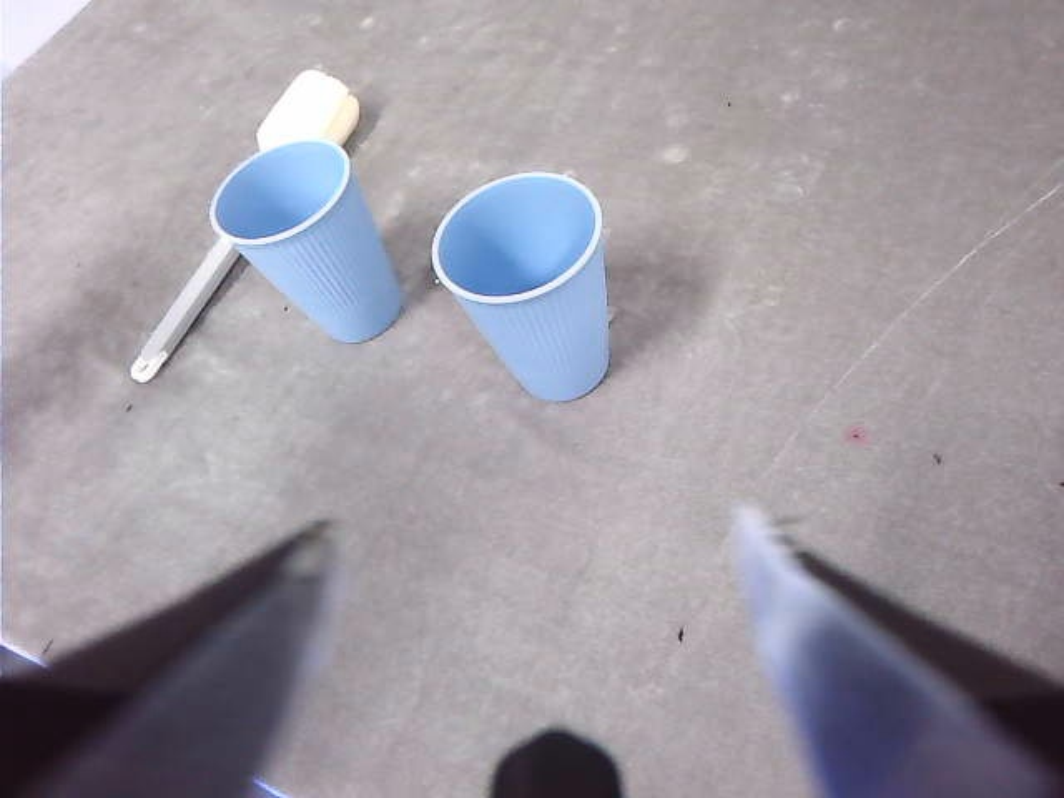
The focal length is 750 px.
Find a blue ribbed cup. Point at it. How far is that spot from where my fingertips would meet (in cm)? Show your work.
Where the fingertips would meet: pixel (544, 541), depth ~ 13.4 cm
Blue ribbed cup: pixel (290, 208), depth ~ 45.7 cm
Ahead = object depth - fingertip depth = 45.7 - 13.4 = 32.3 cm
Right of the fingertips ~ -15.5 cm
Down from the fingertips ~ -14.0 cm
Total distance = sqrt(ahead**2 + right**2 + down**2) = sqrt(32.3**2 + (-15.5)**2 + (-14.0)**2) = 38.5 cm
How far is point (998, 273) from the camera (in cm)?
40.2
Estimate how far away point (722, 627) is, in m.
0.340
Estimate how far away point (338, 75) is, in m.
0.664
